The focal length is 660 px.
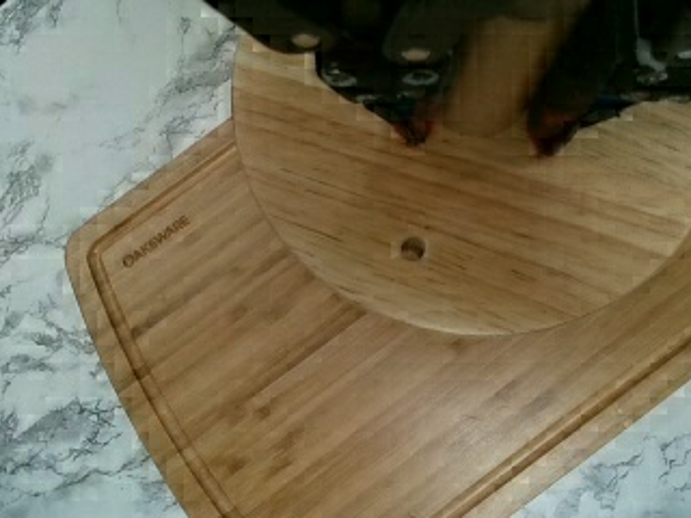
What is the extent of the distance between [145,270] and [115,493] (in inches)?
5.40

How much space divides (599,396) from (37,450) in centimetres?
34.4

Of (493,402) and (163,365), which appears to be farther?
(163,365)

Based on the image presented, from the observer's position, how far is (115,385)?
0.412 m

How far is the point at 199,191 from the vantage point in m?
0.429

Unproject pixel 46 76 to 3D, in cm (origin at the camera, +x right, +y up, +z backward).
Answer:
(-21.9, 13.4, -49.2)

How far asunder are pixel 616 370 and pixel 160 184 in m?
0.301

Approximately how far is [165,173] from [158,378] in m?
0.132

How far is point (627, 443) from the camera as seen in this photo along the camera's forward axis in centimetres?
37.6

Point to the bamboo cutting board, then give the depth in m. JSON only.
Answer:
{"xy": [322, 411], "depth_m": 0.387}

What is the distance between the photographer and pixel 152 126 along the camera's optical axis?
18.37 inches

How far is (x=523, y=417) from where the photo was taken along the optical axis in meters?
0.371

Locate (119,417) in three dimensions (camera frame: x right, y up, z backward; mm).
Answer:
(-142, -100, -424)

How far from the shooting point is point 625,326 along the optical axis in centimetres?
37.5

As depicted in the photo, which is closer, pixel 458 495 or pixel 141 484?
pixel 458 495

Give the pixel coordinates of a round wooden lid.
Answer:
(493,227)

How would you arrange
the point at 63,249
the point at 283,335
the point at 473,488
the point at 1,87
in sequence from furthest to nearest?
the point at 1,87 → the point at 63,249 → the point at 283,335 → the point at 473,488

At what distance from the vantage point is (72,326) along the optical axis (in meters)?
0.443

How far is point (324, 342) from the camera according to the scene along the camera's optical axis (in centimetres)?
39.5
